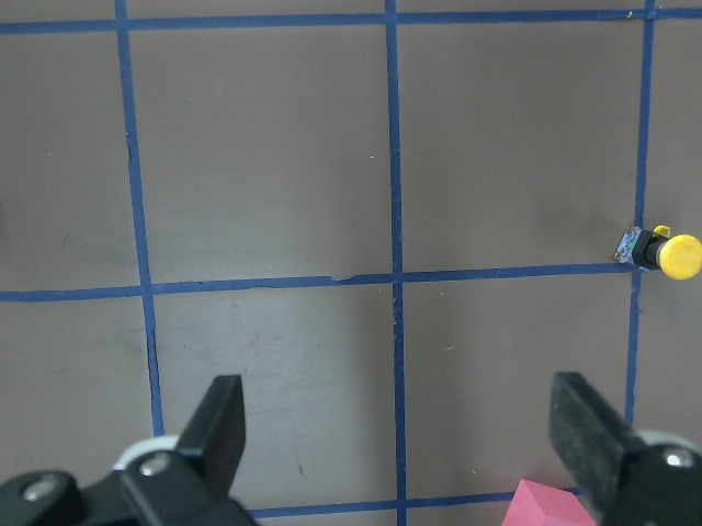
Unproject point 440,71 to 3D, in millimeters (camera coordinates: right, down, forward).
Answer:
(74, -175, 473)

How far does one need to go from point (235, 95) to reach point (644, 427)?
0.530 metres

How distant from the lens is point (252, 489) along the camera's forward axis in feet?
1.714

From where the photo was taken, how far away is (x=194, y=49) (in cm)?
45.8

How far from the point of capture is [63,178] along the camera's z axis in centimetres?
46.7

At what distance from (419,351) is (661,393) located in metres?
0.261

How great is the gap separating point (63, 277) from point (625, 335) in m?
0.553

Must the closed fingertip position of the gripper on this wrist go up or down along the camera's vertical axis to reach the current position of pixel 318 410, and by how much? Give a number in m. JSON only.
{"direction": "down", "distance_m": 0.111}

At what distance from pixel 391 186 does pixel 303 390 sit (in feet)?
0.716

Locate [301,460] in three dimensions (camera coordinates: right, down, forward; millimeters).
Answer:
(-60, 203, 521)

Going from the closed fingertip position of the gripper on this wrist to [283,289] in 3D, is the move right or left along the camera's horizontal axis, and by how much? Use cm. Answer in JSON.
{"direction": "left", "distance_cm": 8.5}

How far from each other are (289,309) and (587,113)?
34.1 cm

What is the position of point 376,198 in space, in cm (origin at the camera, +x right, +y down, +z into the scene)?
(1.6, -5.9, 48.6)

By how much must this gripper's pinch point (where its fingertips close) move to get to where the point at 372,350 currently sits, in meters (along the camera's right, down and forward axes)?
(0.001, 0.049, 0.349)

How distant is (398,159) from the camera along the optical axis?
18.98 inches

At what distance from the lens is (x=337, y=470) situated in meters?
0.524

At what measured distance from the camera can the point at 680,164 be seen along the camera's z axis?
499 mm

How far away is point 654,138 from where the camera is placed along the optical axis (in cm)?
49.4

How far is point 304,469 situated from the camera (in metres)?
0.522

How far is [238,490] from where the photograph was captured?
0.521m

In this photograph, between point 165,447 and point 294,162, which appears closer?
point 165,447

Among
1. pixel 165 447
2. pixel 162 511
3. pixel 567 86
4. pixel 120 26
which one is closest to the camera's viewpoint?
pixel 162 511

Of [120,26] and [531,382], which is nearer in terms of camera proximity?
[120,26]

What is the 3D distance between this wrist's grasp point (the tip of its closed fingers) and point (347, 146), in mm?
351

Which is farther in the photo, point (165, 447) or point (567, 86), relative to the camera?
point (567, 86)

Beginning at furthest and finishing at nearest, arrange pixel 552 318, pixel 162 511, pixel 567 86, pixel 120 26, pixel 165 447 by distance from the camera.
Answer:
pixel 552 318
pixel 567 86
pixel 120 26
pixel 165 447
pixel 162 511

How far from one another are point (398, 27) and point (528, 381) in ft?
1.201
